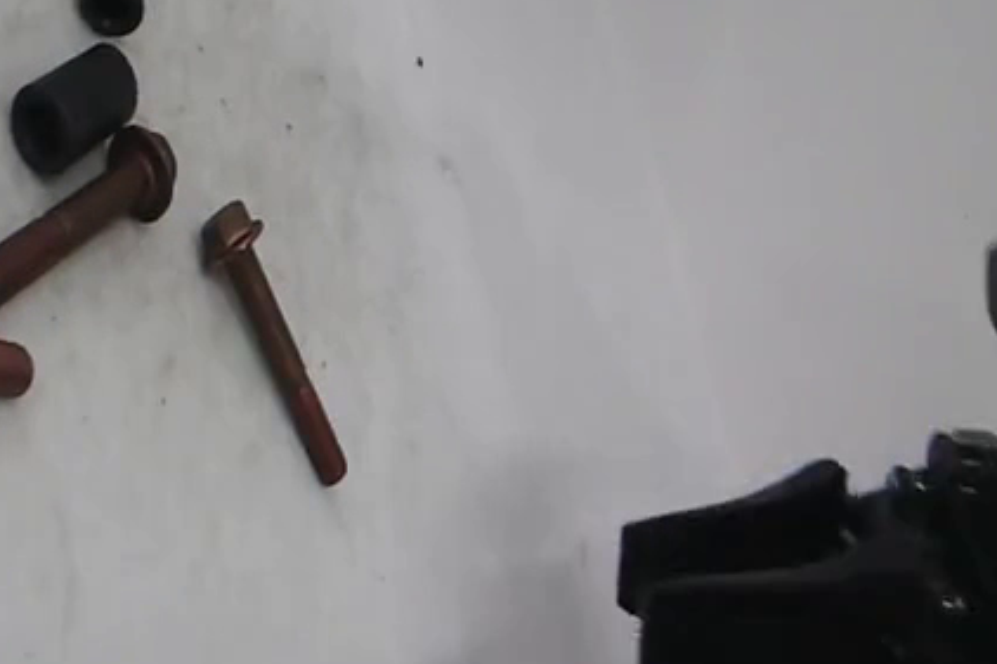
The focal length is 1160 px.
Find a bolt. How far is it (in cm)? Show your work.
Pixel: (230, 237)
Edges: (222, 211), (307, 454)
Apparent size = √((307 − 222)² + (454 − 211)²) = 257 px
True size ≈ 5.8 cm
Distance from the camera = focal length × true size ÷ apparent size = 1160 × 5.8 ÷ 257 = 26.2 cm
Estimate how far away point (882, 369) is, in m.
0.587
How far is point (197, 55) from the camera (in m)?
0.280
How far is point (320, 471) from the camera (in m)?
0.266
